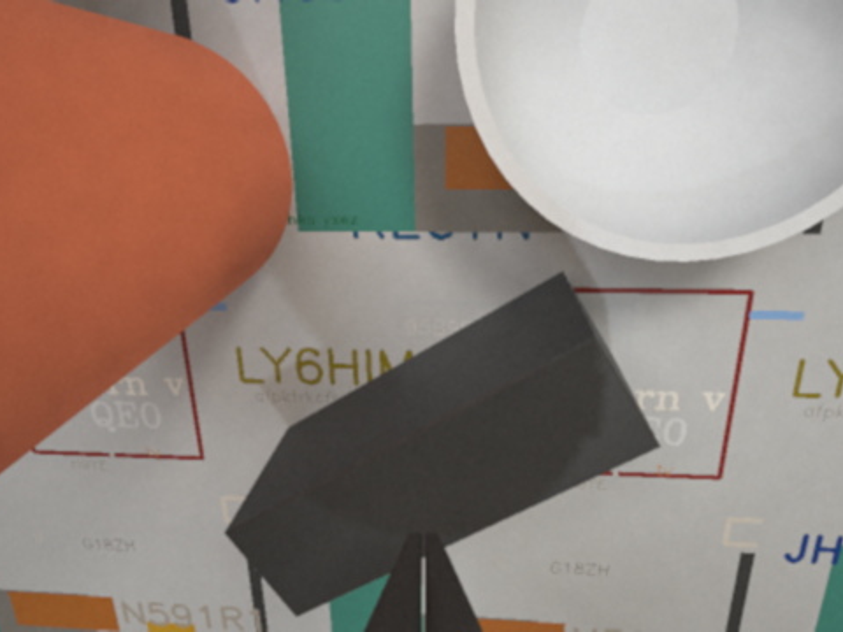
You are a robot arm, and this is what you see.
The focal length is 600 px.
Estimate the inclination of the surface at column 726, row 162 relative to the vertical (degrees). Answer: 50
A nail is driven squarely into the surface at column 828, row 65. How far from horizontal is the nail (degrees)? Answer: 44
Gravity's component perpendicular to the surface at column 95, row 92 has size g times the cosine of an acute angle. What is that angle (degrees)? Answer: 89
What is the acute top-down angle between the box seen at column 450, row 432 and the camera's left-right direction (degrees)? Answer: 33
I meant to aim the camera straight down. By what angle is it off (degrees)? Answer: 20
